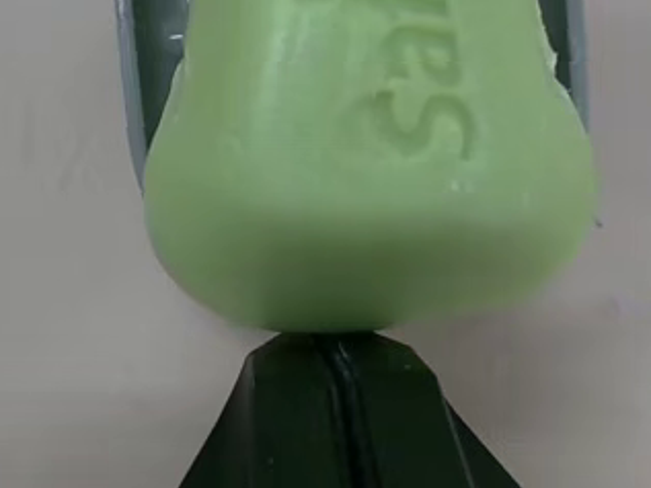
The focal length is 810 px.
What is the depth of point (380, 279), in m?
0.078
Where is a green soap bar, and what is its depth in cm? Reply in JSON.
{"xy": [370, 156], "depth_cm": 7.4}
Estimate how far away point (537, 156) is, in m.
0.078
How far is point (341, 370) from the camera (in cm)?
7.8
